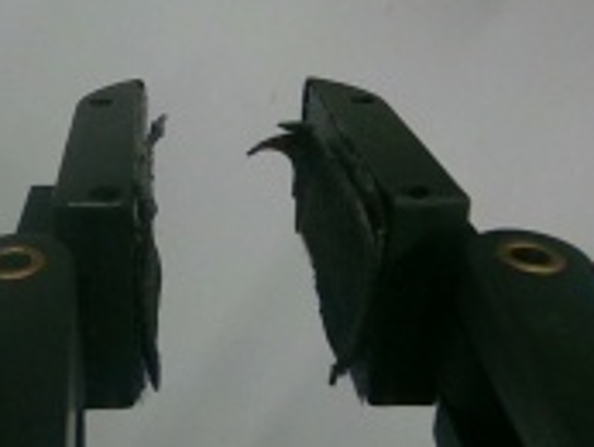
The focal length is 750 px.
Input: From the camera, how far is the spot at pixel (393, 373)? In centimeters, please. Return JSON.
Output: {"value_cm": 8.9}
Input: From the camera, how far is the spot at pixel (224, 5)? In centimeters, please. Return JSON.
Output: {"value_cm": 20.4}
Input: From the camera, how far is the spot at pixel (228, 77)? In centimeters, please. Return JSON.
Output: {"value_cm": 19.7}
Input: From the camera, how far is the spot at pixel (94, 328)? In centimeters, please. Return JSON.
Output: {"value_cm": 7.6}
